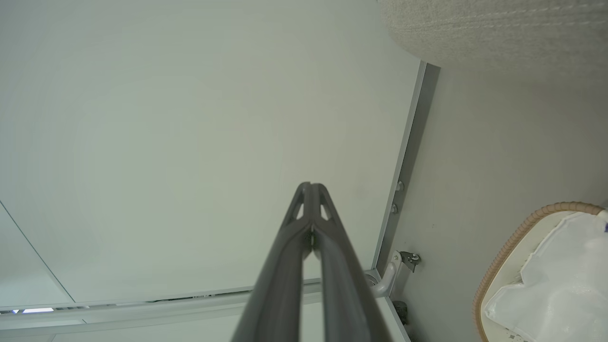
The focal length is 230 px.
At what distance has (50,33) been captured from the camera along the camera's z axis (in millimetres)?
428

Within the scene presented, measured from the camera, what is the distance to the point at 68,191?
579mm

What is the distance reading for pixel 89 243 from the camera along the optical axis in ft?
2.170

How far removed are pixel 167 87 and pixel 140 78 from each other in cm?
5.6

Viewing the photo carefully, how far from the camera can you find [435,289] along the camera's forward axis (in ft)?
2.235

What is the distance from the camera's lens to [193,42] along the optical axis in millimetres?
475

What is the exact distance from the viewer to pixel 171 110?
0.529 m

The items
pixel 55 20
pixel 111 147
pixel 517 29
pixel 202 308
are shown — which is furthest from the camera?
pixel 202 308

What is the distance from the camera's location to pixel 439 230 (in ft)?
2.174

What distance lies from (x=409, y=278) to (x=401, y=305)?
0.102 m

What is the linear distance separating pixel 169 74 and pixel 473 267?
82.2 centimetres

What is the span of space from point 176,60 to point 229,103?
0.135 m

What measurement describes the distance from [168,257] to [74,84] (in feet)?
1.765

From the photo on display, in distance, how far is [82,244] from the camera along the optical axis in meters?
0.659

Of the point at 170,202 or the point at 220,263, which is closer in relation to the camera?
the point at 170,202

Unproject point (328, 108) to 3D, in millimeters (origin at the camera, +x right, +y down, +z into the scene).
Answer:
(65, -159, 601)

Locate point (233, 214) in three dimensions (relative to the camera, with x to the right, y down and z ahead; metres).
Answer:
(-0.210, 0.136, 0.700)

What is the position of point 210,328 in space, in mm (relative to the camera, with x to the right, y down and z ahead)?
(-294, 502, 721)

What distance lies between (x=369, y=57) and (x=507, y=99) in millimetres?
296

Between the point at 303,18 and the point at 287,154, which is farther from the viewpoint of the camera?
the point at 287,154

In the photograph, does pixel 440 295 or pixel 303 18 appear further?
pixel 440 295

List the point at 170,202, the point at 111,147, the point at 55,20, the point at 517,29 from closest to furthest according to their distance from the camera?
the point at 517,29 → the point at 55,20 → the point at 111,147 → the point at 170,202

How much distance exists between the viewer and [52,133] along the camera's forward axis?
20.17 inches
